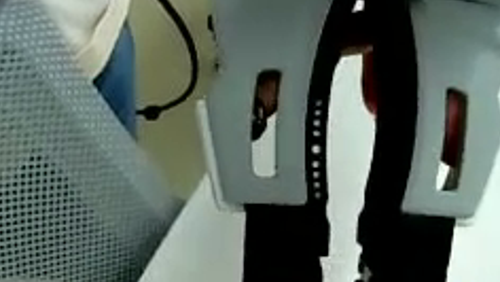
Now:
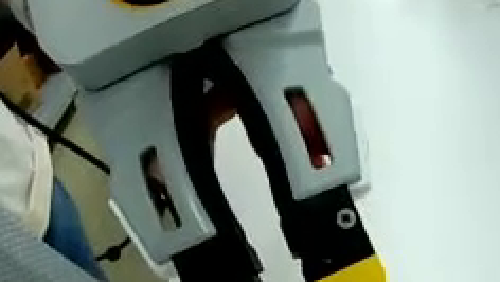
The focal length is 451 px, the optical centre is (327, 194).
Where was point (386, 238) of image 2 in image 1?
hidden
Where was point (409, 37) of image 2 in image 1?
out of view
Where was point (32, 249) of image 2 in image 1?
[78, 89]
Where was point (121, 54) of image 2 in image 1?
moved
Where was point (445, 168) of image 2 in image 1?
out of view
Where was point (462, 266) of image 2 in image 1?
out of view
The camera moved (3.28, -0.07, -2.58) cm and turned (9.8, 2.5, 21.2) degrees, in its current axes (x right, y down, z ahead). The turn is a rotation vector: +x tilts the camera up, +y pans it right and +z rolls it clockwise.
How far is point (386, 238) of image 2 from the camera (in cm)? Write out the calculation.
Same point in image 1: hidden, so can't triangulate
Depth by eye ≈ 30.4 cm
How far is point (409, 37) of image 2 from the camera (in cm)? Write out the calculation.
Same point in image 1: out of view, so can't triangulate
Depth by eye ≈ 46.0 cm
